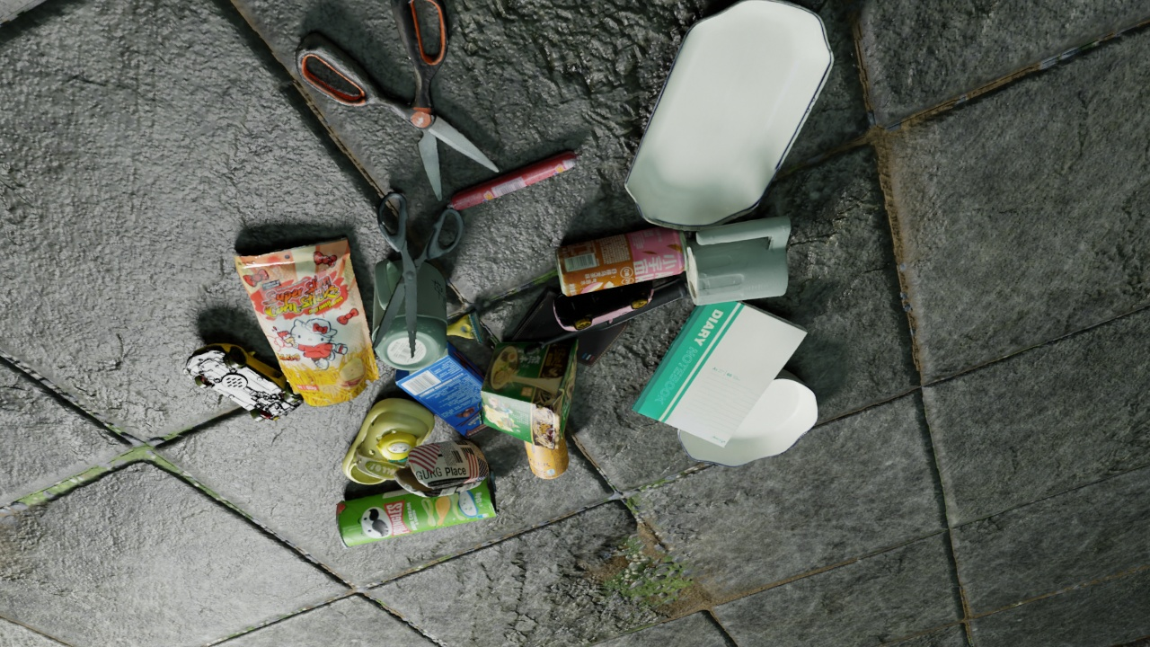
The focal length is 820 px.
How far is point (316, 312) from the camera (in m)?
0.917
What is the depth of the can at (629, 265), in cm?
94.5
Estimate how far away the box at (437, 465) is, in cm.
112.7
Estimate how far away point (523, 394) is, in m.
0.992
